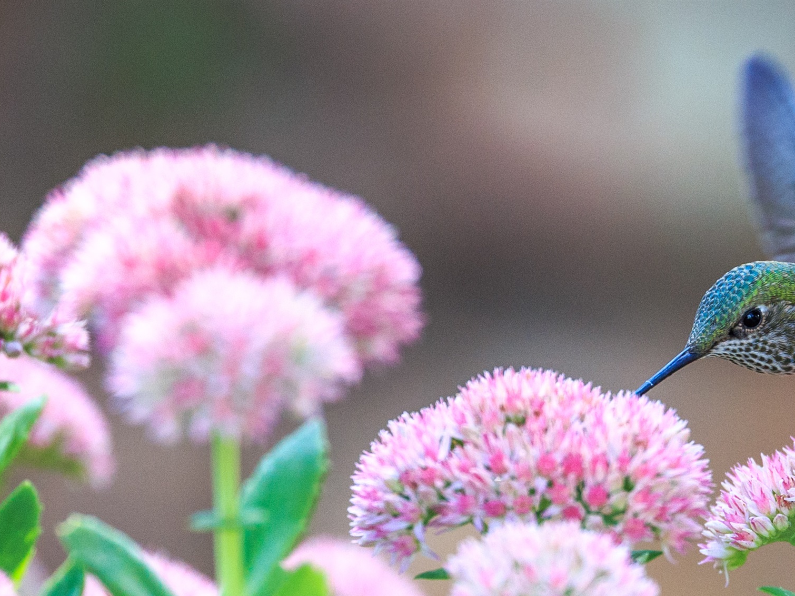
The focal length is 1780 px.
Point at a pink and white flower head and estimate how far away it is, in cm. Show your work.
Position in the image: (224, 231)
Endpoints: (37, 215), (420, 271)
Apparent span = sqrt((420 - 37)**2 + (271 - 215)**2) = 387 px
True span ~ 4.9 cm
Distance = focal length * true span / apparent span = 1780 * 4.9 / 387 = 22.5 cm
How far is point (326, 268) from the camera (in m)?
0.223
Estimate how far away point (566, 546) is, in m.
0.213
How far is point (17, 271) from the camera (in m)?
0.250
